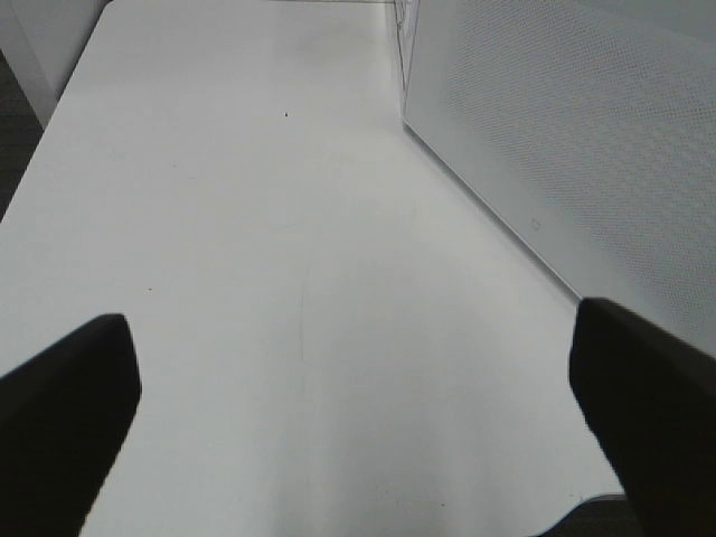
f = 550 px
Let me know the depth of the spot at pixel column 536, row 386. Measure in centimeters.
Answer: Roughly 38.4 centimeters.
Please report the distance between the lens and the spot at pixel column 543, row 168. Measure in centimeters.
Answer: Roughly 39.0 centimeters.
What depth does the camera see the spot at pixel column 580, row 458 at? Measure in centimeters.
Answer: Roughly 35.6 centimeters.
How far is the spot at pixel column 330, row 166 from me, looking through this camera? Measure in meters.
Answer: Roughly 0.511 meters.
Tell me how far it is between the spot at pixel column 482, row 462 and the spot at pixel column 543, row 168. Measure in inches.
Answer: Roughly 7.9 inches.
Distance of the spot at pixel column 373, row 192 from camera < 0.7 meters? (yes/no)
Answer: Yes.
